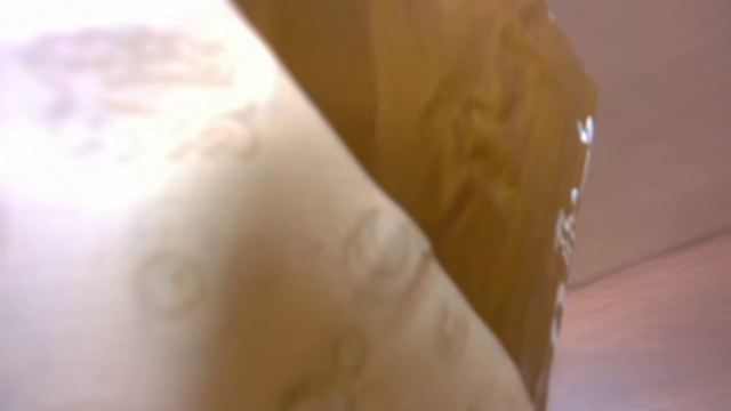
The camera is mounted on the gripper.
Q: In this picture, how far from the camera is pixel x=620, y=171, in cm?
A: 41.2 cm
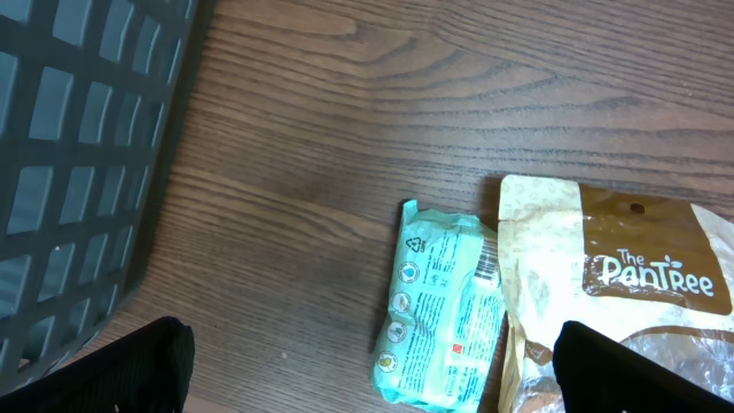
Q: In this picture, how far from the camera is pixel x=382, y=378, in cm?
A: 22.6 cm
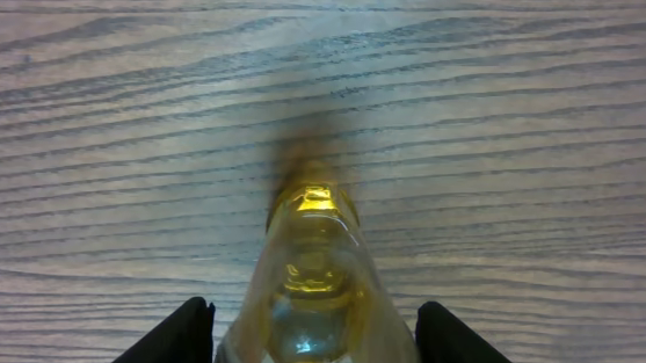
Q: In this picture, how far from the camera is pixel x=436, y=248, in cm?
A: 19.8 cm
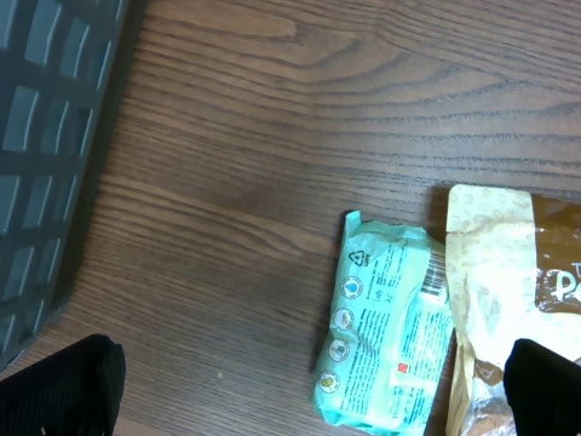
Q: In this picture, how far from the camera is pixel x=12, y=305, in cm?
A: 20.1 cm
